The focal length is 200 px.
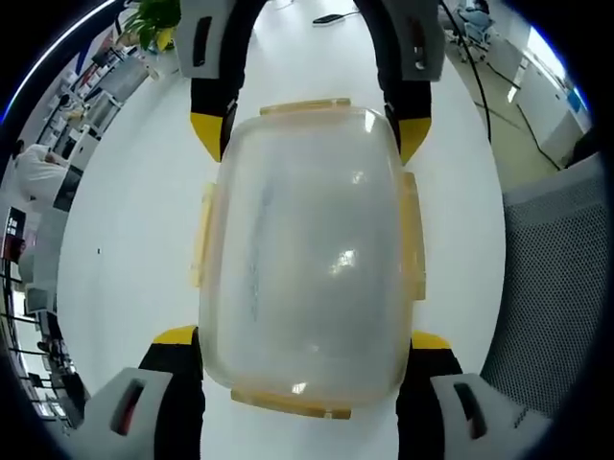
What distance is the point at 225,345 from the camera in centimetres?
9.2

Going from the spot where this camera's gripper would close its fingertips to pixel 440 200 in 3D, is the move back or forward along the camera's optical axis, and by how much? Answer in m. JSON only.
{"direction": "forward", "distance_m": 0.027}

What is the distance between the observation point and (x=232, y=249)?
0.11 meters

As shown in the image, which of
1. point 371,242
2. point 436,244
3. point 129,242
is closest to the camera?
point 371,242

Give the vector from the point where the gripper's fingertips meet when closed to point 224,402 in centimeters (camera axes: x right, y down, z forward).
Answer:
(-7.6, 11.4, 1.5)

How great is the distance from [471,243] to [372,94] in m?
0.20

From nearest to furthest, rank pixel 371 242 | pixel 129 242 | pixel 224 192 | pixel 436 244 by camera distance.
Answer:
pixel 371 242 < pixel 224 192 < pixel 436 244 < pixel 129 242

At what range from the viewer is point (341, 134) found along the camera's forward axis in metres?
0.11

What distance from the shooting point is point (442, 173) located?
15.7 cm

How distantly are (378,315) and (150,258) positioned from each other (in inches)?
10.01

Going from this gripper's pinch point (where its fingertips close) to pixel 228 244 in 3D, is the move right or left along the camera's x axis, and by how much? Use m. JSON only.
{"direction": "left", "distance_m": 0.040}

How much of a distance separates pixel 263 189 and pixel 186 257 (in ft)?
0.44

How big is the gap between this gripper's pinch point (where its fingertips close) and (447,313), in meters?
0.12

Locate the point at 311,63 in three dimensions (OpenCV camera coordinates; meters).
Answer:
(0.012, -0.277, 0.236)

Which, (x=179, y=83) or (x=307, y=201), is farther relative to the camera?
(x=179, y=83)

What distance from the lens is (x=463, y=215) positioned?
144mm

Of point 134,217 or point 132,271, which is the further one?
point 134,217

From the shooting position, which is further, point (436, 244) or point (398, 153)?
point (436, 244)

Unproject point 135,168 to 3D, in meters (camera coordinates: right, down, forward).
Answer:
(-0.312, -0.128, 0.264)

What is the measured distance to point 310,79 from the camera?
0.732 ft

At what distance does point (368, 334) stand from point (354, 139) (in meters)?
0.11

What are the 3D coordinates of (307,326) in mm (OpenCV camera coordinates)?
(2, 42, 89)

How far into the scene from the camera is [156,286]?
18.8 centimetres

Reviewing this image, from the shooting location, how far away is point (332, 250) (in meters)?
0.10

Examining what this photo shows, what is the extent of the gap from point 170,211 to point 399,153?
24.5 cm

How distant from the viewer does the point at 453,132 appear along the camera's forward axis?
164mm

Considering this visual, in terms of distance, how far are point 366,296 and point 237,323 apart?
0.216 ft
